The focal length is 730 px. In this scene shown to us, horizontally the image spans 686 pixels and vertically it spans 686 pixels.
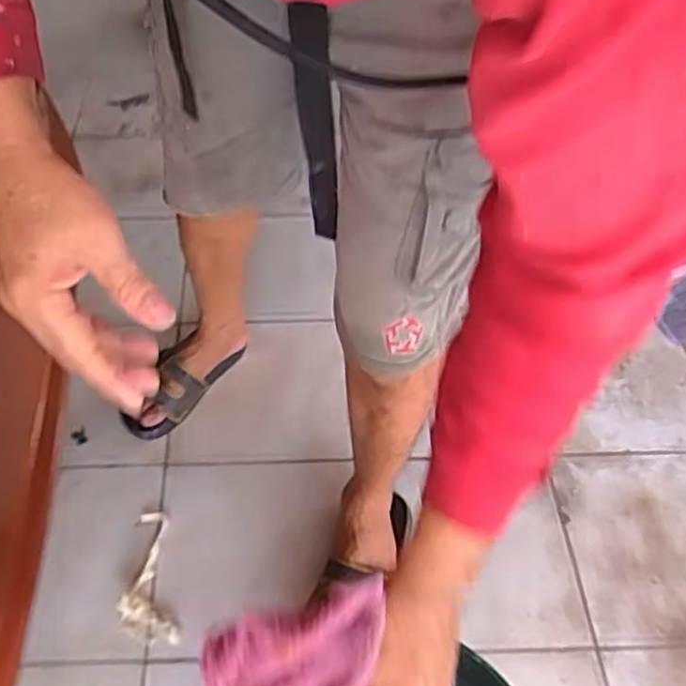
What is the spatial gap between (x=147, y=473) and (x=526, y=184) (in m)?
0.910

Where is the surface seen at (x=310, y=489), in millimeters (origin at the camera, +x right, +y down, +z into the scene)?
(-50, 220, 1086)

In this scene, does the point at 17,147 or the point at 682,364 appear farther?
the point at 682,364

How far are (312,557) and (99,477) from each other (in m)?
0.353

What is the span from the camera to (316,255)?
137.0 centimetres

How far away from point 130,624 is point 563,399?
0.762 metres

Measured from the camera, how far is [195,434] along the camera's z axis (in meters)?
1.164

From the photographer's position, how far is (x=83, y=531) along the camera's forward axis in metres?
1.028

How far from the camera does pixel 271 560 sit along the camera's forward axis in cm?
100.7

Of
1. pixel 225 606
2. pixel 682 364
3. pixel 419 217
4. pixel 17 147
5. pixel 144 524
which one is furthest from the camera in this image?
pixel 682 364

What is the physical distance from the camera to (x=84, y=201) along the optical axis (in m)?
0.405

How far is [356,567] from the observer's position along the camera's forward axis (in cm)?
97.7

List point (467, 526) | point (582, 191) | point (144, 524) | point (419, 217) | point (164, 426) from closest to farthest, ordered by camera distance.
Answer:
1. point (582, 191)
2. point (467, 526)
3. point (419, 217)
4. point (144, 524)
5. point (164, 426)

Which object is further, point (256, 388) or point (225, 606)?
point (256, 388)

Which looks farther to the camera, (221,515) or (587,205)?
(221,515)

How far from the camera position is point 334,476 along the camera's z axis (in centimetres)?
110.1

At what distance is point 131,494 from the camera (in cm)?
108.0

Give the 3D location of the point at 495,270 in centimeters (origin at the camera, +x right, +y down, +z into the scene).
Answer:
(8.5, -4.0, 41.7)

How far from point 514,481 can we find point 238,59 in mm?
495

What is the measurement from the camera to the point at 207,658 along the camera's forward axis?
1.539 ft

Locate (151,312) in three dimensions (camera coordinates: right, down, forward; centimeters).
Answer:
(-11.2, -1.7, 41.9)

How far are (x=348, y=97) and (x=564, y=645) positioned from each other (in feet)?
2.471

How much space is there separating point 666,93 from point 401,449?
611mm
